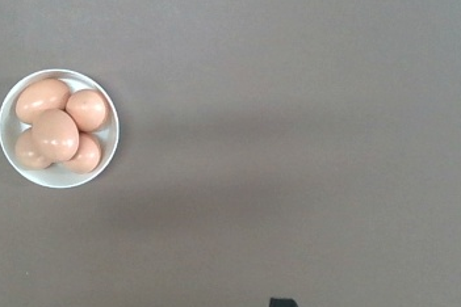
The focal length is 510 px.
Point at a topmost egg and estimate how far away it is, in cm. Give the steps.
Position in the image: (42, 96)
Opposite edges: (15, 111), (68, 87)
Apparent span = sqrt((68 - 15)^2 + (111 - 87)^2) = 58 px
Physical span ≈ 5.7 cm
Depth = focal length * physical span / apparent span = 510 * 5.7 / 58 = 50.1 cm
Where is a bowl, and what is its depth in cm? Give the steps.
Position in the image: (57, 176)
Opposite edges: (58, 70), (58, 188)
Apparent span = 188 - 70 = 118 px
Physical span ≈ 12.0 cm
Depth = focal length * physical span / apparent span = 510 * 12.0 / 118 = 51.9 cm
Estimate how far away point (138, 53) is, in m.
0.534
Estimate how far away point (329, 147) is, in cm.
55.3
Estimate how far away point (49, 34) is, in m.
0.529
